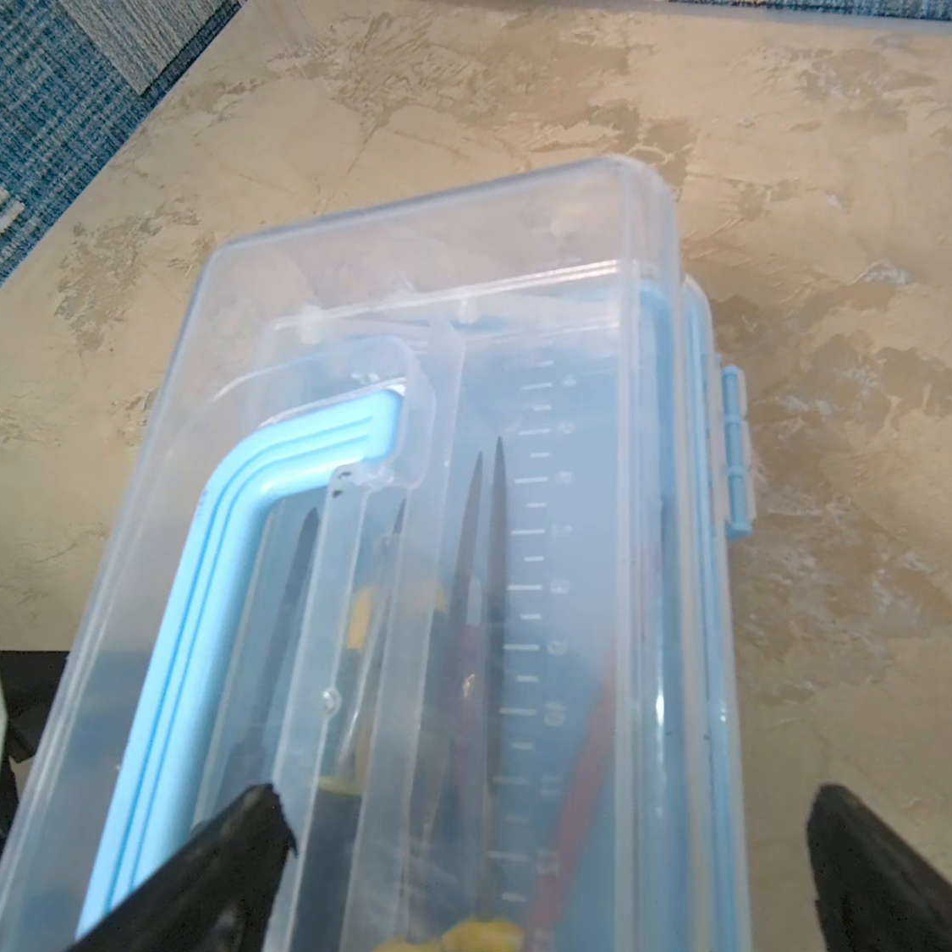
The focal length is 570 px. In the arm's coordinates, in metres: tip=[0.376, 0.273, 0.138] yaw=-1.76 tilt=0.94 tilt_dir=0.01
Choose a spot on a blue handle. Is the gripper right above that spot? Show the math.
Blue handle: at (270, 442)
Going straight down, the gripper lands at: (631, 809)
Error right in the picture ~ -0.068 m
Error up in the picture ~ 0.080 m
Picture right, in the arm's axes = (cos(yaw), sin(yaw)) = (cos(-1.76), sin(-1.76)) = (-0.188, -0.982)
Picture up, in the arm's axes = (-sin(yaw), cos(yaw)) = (0.982, -0.188)
Move = error right * picture right + error up * picture up = -0.068 * (-0.188, -0.982) + 0.080 * (0.982, -0.188) = (0.091, 0.052) m
Goal = tip + move = (0.376, 0.273) + (0.091, 0.052) = (0.467, 0.325) m
Distance to move = sqrt(0.091**2 + 0.052**2) = 0.105 m
Lined up (within 0.02 m)? 0.105 >= 0.02, so no
